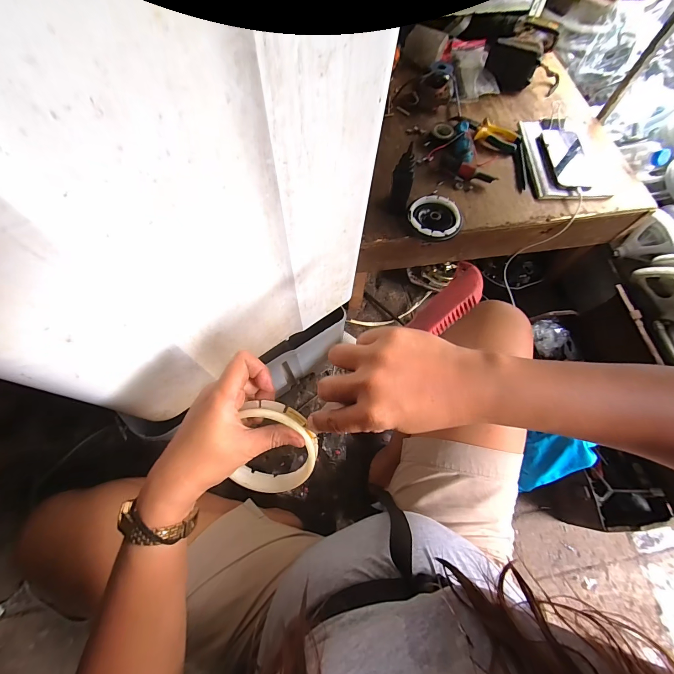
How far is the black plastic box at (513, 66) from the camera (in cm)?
73.9
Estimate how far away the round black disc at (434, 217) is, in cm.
61.7
